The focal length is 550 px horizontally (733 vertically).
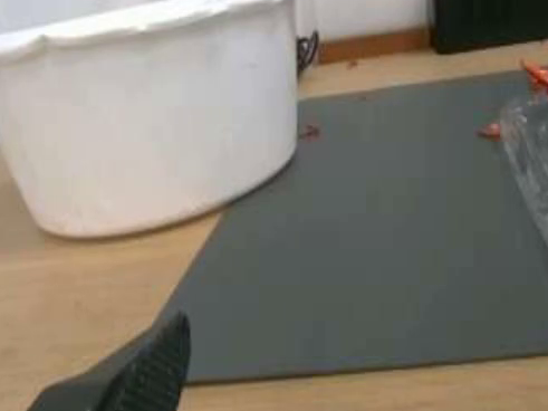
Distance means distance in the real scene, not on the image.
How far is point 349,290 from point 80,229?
0.194 meters

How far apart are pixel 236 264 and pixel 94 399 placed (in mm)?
196

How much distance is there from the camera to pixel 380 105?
49.5 centimetres

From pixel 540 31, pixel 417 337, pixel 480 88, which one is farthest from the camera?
pixel 540 31

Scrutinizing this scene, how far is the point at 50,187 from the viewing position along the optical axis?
1.164 feet

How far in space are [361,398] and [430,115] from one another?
29.2 centimetres

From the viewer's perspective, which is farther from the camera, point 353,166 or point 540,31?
point 540,31

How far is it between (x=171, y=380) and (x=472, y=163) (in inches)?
10.45

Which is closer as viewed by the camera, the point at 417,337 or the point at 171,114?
the point at 417,337

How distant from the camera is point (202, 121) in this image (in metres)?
0.332

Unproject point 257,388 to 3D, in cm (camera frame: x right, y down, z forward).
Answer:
(-0.6, 5.2, 20.5)

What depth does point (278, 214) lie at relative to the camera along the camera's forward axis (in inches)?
13.01

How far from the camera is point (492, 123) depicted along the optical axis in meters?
0.388

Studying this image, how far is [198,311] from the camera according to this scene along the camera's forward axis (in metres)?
0.260

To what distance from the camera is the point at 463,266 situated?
23.3 centimetres

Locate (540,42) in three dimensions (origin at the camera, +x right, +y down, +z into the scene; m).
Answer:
(0.312, -0.144, 0.605)

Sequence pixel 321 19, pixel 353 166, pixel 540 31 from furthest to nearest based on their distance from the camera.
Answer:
pixel 321 19 > pixel 540 31 > pixel 353 166

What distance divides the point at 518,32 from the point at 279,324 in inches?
20.60

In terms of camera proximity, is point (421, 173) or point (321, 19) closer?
point (421, 173)

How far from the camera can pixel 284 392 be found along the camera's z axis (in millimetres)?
198

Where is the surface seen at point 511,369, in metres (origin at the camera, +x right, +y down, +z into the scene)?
(0.082, 0.042, 0.174)

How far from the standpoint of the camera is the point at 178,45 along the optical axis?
1.011ft

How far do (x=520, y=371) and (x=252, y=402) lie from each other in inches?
3.78
